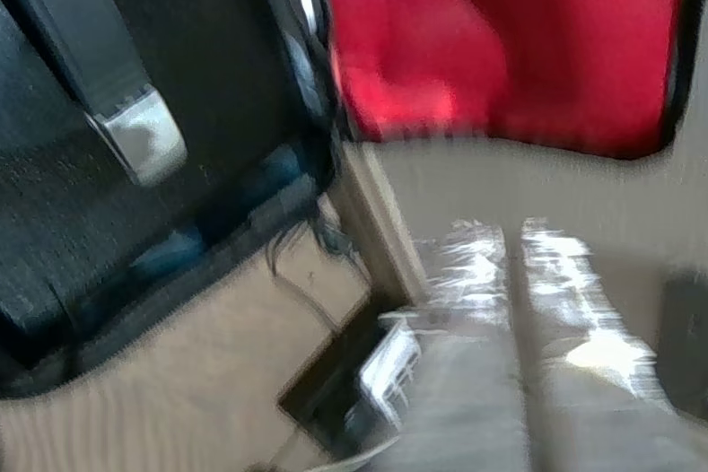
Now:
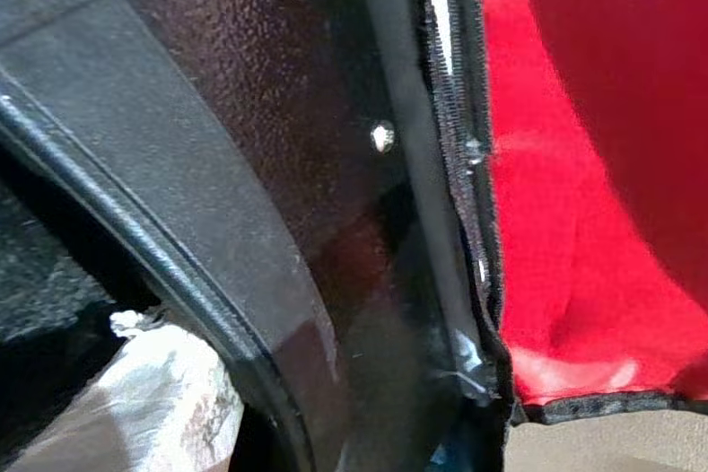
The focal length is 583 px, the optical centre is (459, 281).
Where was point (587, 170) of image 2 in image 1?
out of view
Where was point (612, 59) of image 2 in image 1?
out of view
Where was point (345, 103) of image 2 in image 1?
out of view
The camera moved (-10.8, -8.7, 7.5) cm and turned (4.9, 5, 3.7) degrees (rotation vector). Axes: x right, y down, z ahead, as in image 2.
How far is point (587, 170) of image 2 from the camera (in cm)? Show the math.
Same point in image 1: out of view, so can't triangulate
Depth ≈ 19.0 cm
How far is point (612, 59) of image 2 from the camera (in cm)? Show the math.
Same point in image 1: out of view, so can't triangulate
Depth ≈ 16.4 cm
